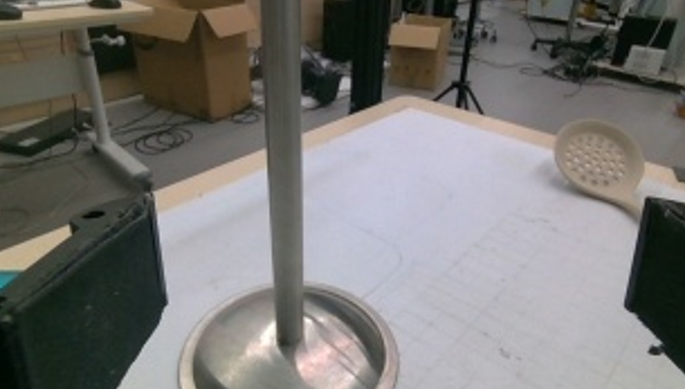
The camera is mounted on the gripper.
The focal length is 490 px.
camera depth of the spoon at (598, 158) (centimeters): 56.5
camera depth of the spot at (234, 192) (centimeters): 53.8
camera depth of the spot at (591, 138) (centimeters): 57.2
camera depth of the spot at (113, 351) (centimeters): 7.3
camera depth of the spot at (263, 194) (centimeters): 53.6
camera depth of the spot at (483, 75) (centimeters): 324.8
